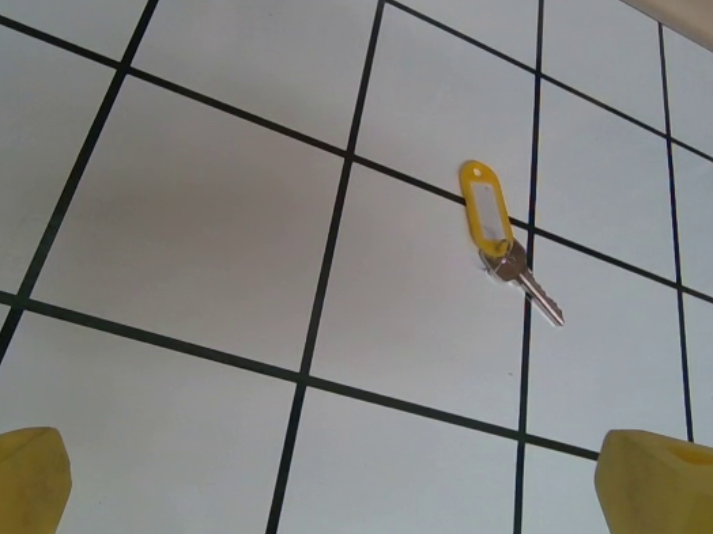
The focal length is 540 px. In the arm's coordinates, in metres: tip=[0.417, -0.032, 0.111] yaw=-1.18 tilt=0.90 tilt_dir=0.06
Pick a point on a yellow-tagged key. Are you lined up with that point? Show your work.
Yellow-tagged key: pixel (491, 222)
Going straight down, the gripper lands at: (216, 460)
Error right in the picture: about 0.121 m
Error up in the picture: about 0.108 m
Picture right, in the arm's axes = (cos(yaw), sin(yaw)) = (cos(-1.18), sin(-1.18)) = (0.381, -0.925)
Picture up, in the arm's axes = (-sin(yaw), cos(yaw)) = (0.925, 0.381)
Move = error right * picture right + error up * picture up = 0.121 * (0.381, -0.925) + 0.108 * (0.925, 0.381) = (0.146, -0.071) m
Target = tip + move = (0.417, -0.032) + (0.146, -0.071) = (0.563, -0.103) m
Distance to move = sqrt(0.146^2 + (-0.071)^2) = 0.162 m
Lined up (within 0.02 m)? 0.162 >= 0.02, so no
